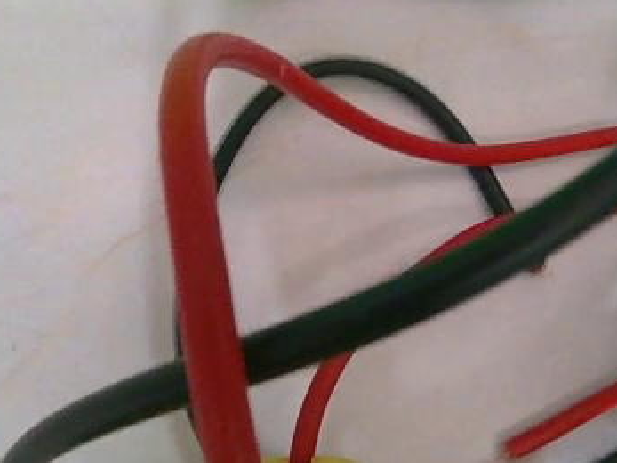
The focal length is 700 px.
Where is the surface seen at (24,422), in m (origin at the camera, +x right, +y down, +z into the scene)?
(-0.041, 0.028, 0.099)

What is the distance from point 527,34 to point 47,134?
0.083 metres

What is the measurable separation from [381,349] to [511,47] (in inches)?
2.26

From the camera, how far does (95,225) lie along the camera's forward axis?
0.105m

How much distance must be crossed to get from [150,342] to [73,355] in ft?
0.037

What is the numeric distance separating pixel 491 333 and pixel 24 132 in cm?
8.0

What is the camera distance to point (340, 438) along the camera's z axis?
0.351 ft

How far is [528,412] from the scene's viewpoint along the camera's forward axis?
0.371ft

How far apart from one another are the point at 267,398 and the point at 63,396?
0.030m

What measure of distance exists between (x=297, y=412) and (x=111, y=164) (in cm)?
4.7

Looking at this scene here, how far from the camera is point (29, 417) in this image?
0.326ft

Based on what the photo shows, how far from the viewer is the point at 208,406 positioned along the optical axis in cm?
4.5

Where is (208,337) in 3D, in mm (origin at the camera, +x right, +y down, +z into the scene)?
(-6, 7, 45)

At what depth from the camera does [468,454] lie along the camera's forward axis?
0.110 meters

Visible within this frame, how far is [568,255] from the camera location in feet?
0.390

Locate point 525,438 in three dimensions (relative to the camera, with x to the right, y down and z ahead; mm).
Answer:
(34, 33, 111)

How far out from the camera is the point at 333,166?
114 millimetres

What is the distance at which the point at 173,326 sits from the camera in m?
0.105
